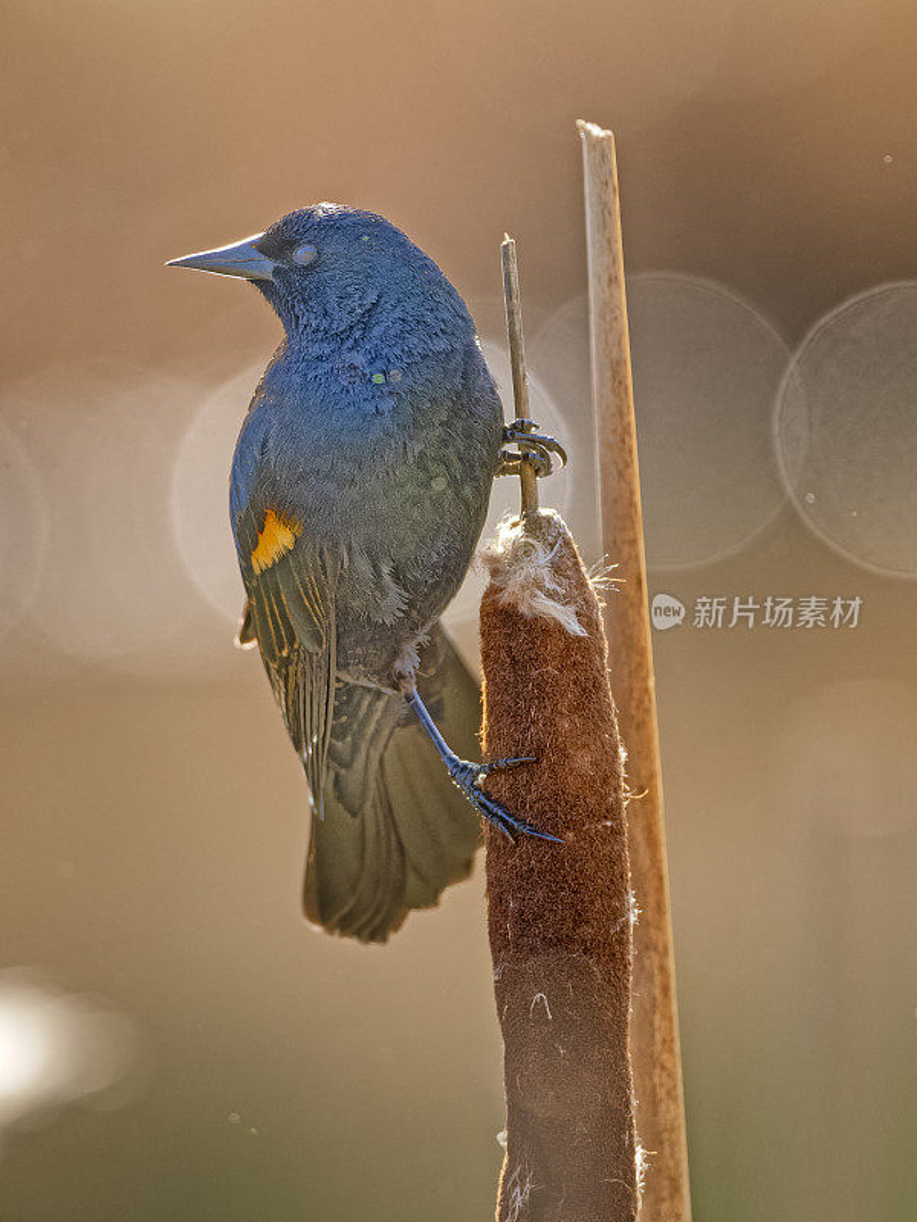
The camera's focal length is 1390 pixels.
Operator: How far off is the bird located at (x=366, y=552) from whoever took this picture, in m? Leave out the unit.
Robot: 0.320
